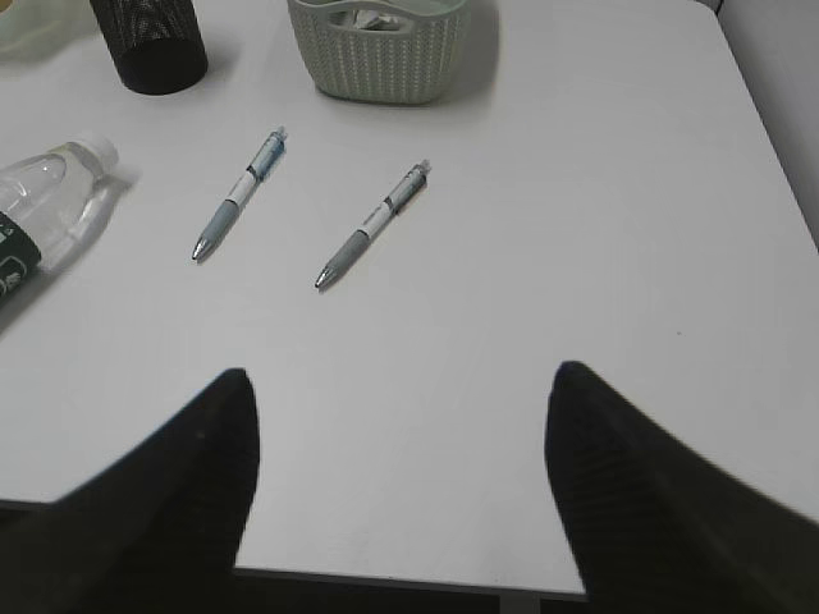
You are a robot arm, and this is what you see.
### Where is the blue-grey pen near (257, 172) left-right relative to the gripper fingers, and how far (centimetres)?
Should be 11 centimetres left.

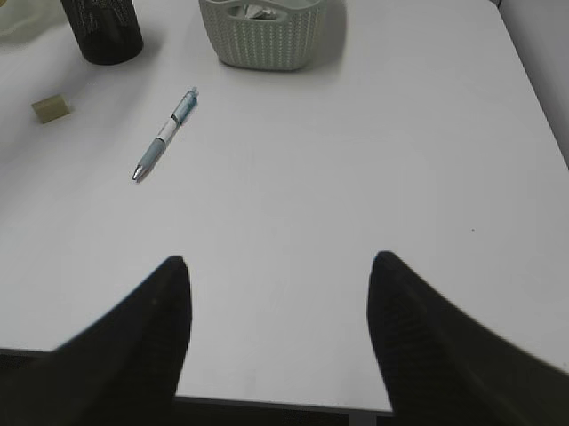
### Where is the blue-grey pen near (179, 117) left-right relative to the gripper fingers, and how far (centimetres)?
Should be 11 centimetres left.

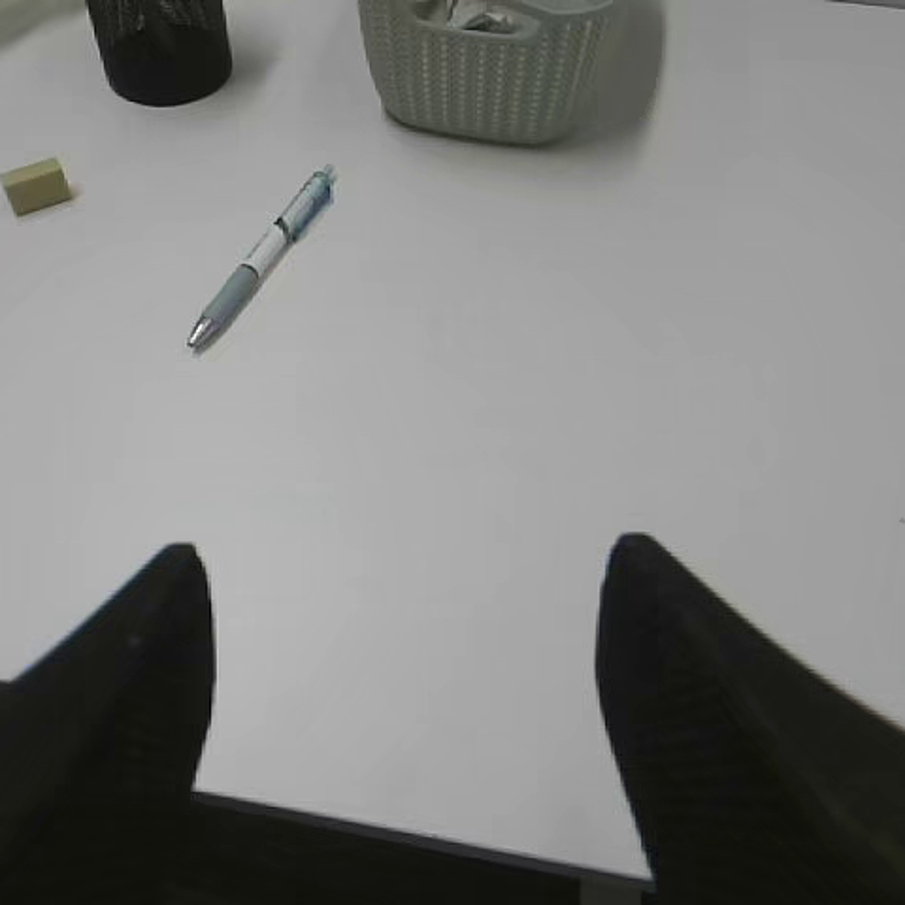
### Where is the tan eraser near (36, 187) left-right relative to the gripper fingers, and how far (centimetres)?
Should be 19 centimetres left.

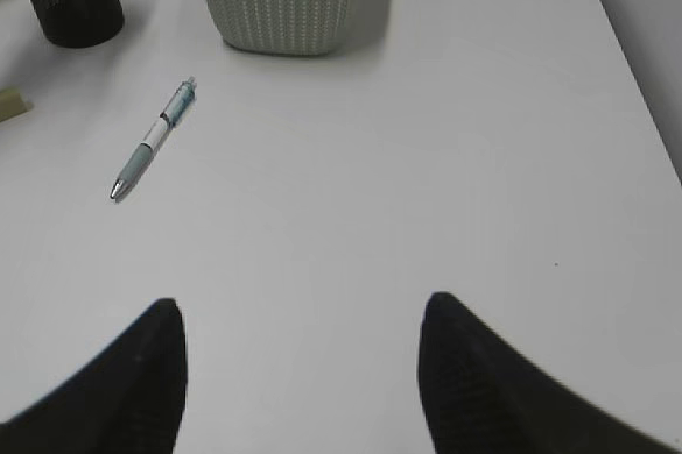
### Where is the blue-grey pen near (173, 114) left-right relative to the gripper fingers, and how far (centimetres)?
Should be 10 centimetres left.

